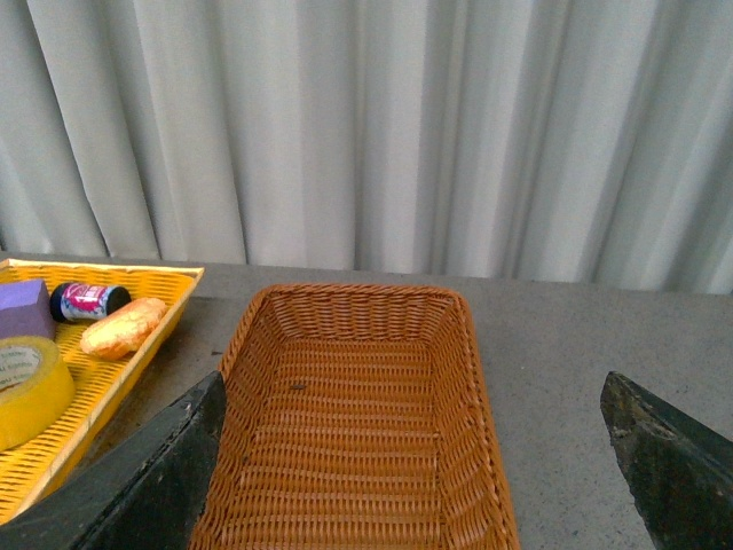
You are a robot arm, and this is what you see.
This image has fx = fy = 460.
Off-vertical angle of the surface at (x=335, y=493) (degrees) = 89 degrees
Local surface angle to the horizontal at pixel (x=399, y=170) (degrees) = 87 degrees
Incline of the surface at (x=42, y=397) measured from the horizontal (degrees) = 83 degrees
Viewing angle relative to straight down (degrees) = 61 degrees
